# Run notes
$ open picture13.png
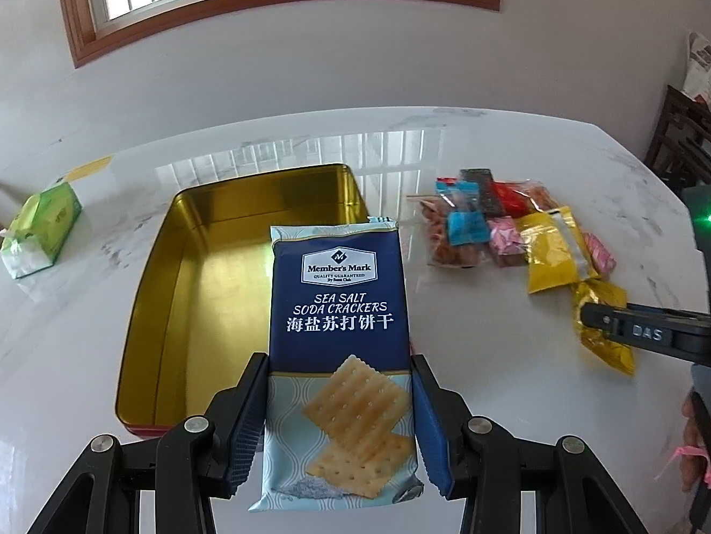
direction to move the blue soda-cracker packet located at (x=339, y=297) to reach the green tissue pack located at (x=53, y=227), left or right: left
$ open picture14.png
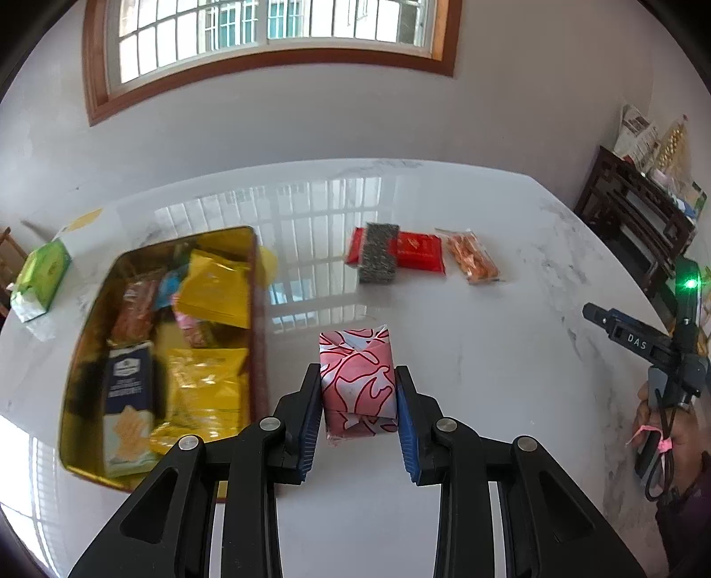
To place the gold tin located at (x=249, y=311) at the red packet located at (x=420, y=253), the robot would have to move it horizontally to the right in the image.
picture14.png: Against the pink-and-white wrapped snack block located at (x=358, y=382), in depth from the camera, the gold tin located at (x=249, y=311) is farther.
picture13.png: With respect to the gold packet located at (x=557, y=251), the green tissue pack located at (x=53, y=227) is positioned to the left in the frame.
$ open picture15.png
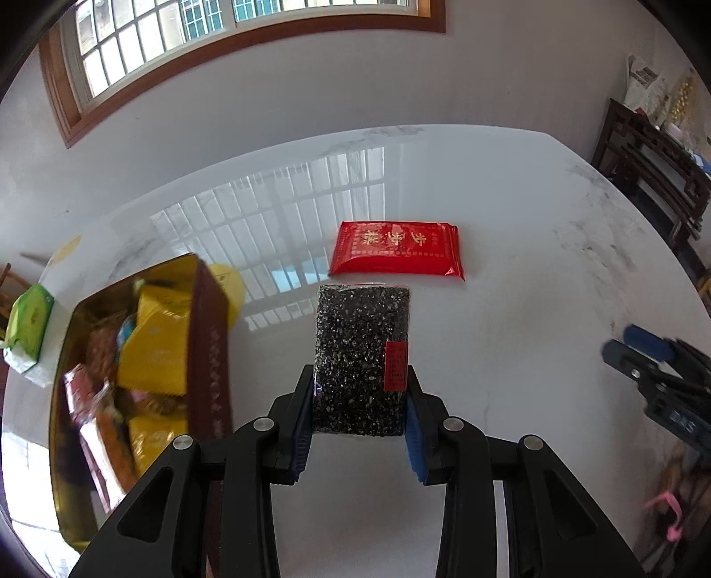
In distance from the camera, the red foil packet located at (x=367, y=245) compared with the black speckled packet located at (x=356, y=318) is farther.
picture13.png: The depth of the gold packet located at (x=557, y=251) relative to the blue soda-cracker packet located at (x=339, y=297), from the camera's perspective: farther.
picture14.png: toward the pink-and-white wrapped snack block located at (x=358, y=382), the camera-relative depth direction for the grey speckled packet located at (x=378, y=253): closer
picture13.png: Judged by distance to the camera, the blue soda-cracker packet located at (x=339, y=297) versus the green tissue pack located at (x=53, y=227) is closer.
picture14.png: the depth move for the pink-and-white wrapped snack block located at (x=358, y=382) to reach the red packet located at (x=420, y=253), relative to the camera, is farther
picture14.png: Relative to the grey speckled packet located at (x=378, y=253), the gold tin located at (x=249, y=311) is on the left in the image.
